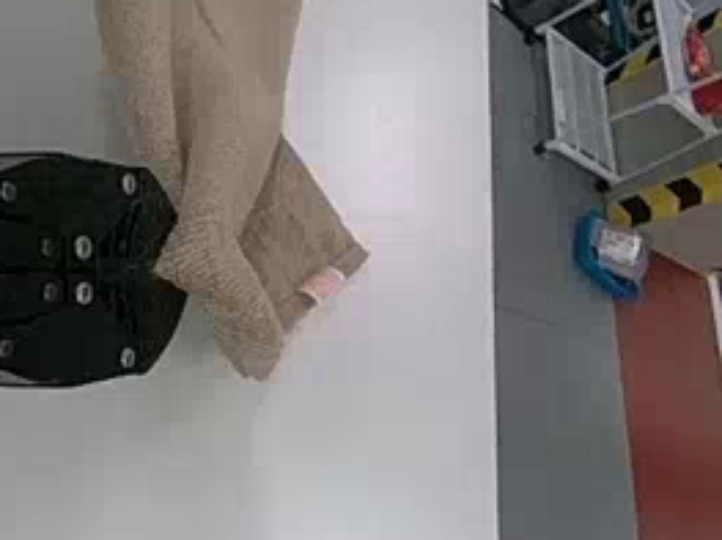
more distant: the point at column 668, row 239 or the point at column 561, row 253 - the point at column 668, row 239
more distant: the point at column 490, row 338 or the point at column 608, row 302 - the point at column 608, row 302
more distant: the point at column 525, row 209 or the point at column 610, row 146 - the point at column 610, row 146
camera depth of the point at column 564, row 250 - 2.08 meters
